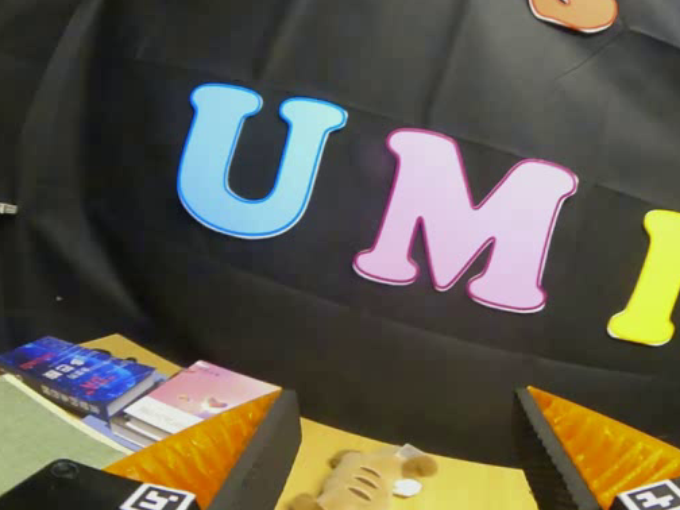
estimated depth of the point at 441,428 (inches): 32.3
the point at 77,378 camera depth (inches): 24.1
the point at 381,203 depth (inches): 32.0
